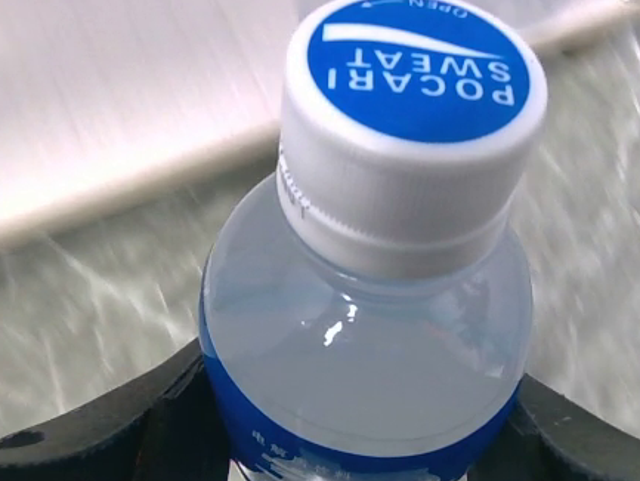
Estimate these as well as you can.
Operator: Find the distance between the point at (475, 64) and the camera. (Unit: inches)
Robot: I'd estimate 2.4in.
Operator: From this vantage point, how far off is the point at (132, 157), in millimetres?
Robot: Roughly 271mm.
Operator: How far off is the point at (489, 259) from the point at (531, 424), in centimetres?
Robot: 2.5cm
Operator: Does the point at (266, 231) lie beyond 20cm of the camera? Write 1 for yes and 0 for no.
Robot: 0
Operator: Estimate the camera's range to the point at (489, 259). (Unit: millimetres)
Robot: 85mm.
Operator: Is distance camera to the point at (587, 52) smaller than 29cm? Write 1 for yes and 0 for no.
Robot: 0
